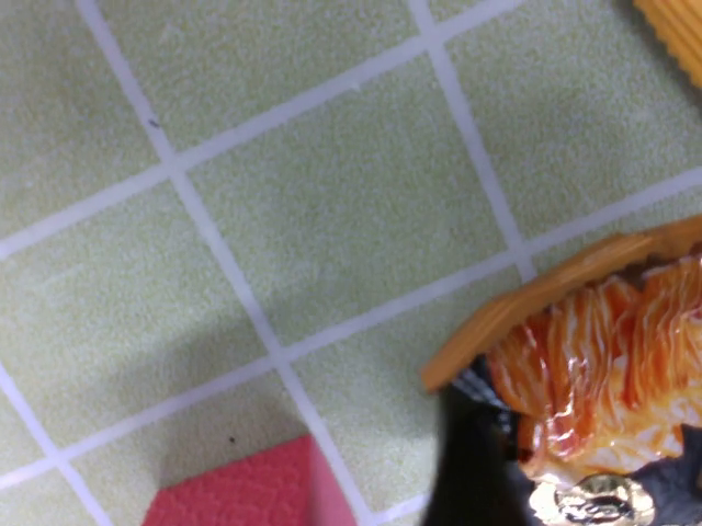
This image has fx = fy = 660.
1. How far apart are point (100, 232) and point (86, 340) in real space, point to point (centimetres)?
2.1
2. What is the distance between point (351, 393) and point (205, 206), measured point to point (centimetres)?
4.5
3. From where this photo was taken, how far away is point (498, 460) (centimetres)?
8.7
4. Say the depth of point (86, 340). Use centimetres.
12.6
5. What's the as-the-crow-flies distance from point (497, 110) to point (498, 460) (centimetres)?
6.1
